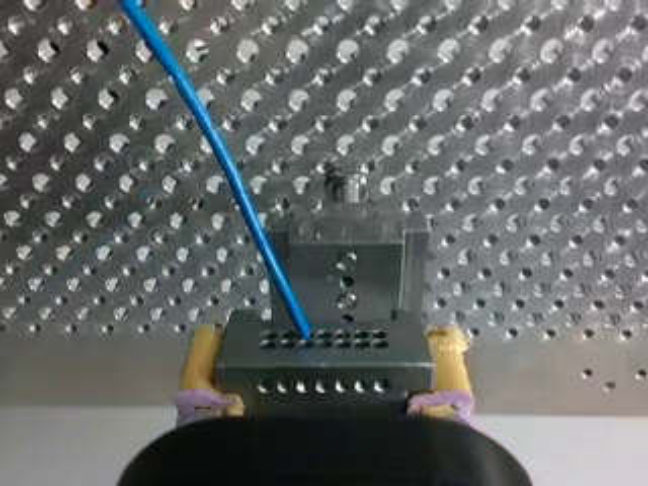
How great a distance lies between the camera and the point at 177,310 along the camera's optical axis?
32.5cm

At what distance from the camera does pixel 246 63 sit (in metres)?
0.251

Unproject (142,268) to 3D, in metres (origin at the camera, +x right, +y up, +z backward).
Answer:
(-0.092, -0.013, -0.308)

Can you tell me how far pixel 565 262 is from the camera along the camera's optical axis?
1.006 ft

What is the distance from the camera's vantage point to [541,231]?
0.296m

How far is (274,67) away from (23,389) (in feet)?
0.811

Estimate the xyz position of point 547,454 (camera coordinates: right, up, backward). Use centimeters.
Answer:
(13.7, -13.0, -37.4)

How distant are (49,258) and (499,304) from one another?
231 millimetres

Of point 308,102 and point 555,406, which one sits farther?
point 555,406

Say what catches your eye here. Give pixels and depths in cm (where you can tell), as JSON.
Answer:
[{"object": "perforated worktop", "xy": [545, 122], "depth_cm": 26.5}, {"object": "holder", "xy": [373, 268]}]

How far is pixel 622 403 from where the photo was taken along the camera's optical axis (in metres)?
0.363

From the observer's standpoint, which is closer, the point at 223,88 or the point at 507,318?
the point at 223,88

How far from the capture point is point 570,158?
27.4 centimetres

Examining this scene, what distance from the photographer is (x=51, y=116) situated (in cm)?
26.3

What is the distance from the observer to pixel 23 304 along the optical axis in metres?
0.321

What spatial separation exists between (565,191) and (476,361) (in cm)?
11.3

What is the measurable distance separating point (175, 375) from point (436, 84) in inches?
8.59
